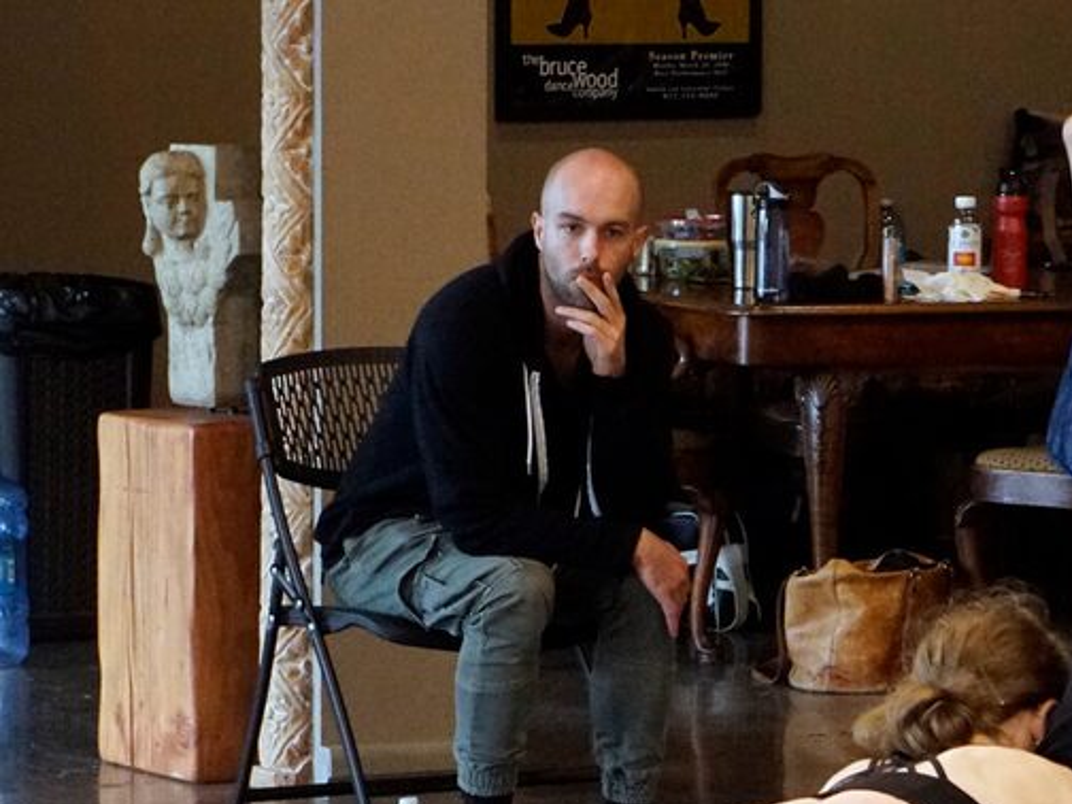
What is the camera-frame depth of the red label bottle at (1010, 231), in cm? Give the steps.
Edges: (1011, 172), (1010, 289)
Physical span across the view ≈ 30.2 cm
Span in the image = sqrt((1011 - 1010)^2 + (289 - 172)^2) = 117 px
Focal length ≈ 5610 px
Distance from the camera = focal length * physical span / span in the image = 5610 * 30.2 / 117 = 1448.1 cm
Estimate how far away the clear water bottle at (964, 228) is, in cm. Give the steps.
Edges: (965, 195), (964, 270)
Physical span across the view ≈ 19.1 cm
Span in the image = sqrt((965 - 964)^2 + (270 - 195)^2) = 75 px
Distance from the camera = focal length * physical span / span in the image = 5610 * 19.1 / 75 = 1428.7 cm
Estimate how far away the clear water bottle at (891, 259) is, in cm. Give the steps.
Edges: (891, 203), (893, 304)
Physical span across the view ≈ 24.7 cm
Span in the image = sqrt((893 - 891)^2 + (304 - 203)^2) = 101 px
Distance from the camera = focal length * physical span / span in the image = 5610 * 24.7 / 101 = 1372.0 cm
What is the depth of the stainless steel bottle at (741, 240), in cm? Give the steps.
Edges: (741, 189), (741, 306)
Physical span across the view ≈ 28.5 cm
Span in the image = 306 - 189 = 117 px
Distance from the camera = focal length * physical span / span in the image = 5610 * 28.5 / 117 = 1366.5 cm
